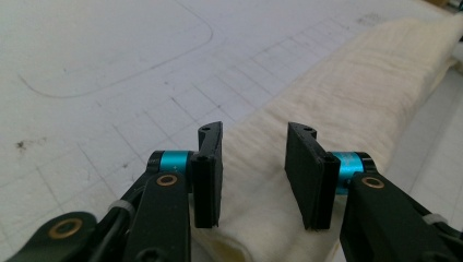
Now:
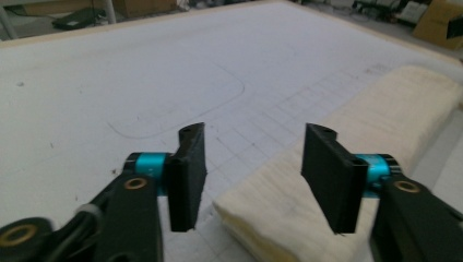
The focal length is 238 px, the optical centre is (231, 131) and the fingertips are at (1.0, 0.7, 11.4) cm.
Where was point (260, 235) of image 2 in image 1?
[222, 234]
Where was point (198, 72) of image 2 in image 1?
[154, 13]
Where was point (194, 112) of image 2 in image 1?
[145, 64]
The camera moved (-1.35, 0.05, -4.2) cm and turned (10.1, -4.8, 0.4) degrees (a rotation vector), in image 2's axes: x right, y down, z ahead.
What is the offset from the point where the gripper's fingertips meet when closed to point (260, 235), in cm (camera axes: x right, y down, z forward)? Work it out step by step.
In image 1: (222, 234)
Lens distortion: small
Corrected for the turn = (222, 234) rotated by (-10.1, 4.8, -0.4) degrees = (243, 289)
Parallax in y = 289 − 235 = 54 px
Pixels from centre = 289 − 131 = 158 px
Depth = (focal length × move down − pixels from centre × move ahead) / parallax = (238 × 0.05 − 158 × (-4.2)) / 54 = (11.9 − (-663.6)) / 54 = 675.5 / 54 = 12.5 cm
Right of the camera = (x − centre x) × depth / focal length = (260 − 231) × 12.5 / 238 = 1.5 cm
Down from the camera = (y − centre y) × depth / focal length = (235 − 131) × 12.5 / 238 = 5.5 cm
From the fingertips = (right, down, depth) − fingertips = (1.5, 5.5, 12.5) − (1.0, 0.7, 11.4) = (0.5, 4.8, 1.1) cm
Between the fingers? no
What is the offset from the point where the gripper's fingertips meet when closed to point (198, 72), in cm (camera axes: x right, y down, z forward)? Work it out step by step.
In image 1: (154, 13)
Lens distortion: small
Corrected for the turn = (154, 13) rotated by (-10.1, 4.8, -0.4) degrees = (179, 64)
Parallax in x = 179 − 198 = -19 px
Pixels from centre = 179 − 231 = -52 px
Depth = (focal length × move right − pixels from centre × move ahead) / parallax = (238 × (-1.35) − (-52) × (-4.2)) / (-19) = (-321.3 − 218.4) / (-19) = -539.7 / (-19) = 28.4 cm
Right of the camera = (x − centre x) × depth / focal length = (198 − 231) × 28.4 / 238 = -3.9 cm
Down from the camera = (y − centre y) × depth / focal length = (72 − 131) × 28.4 / 238 = -7.0 cm
From the fingertips = (right, down, depth) − fingertips = (-3.9, -7.0, 28.4) − (1.0, 0.7, 11.4) = (-4.9, -7.7, 17.0) cm
Between the fingers? no
